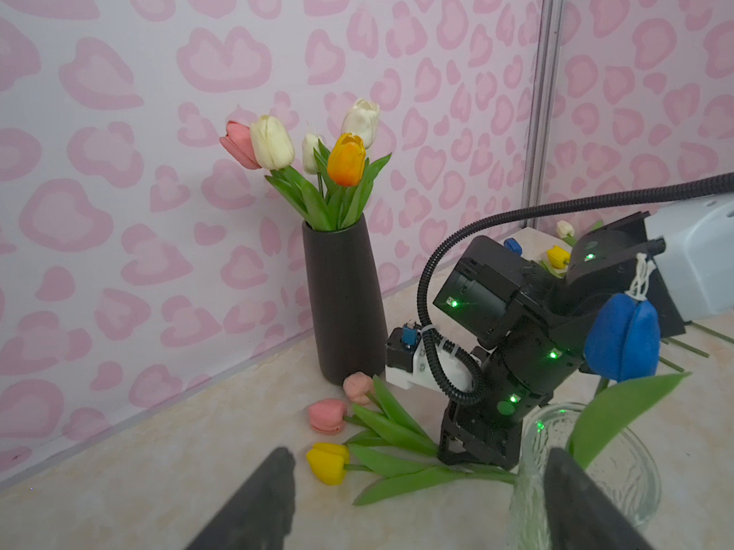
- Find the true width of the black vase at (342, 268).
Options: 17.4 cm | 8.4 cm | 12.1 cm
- 8.4 cm
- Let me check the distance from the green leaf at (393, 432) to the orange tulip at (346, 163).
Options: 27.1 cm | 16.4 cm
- 27.1 cm
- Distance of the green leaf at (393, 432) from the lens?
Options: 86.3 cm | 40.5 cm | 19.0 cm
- 40.5 cm
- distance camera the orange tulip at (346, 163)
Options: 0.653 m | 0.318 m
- 0.318 m
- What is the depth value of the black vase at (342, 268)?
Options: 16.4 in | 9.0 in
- 16.4 in
